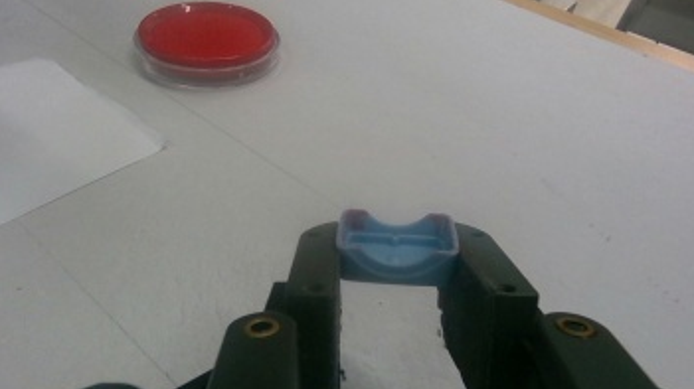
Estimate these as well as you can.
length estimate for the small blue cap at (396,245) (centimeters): 2.3
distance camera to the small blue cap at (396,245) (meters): 0.082
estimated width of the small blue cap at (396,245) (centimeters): 1.1
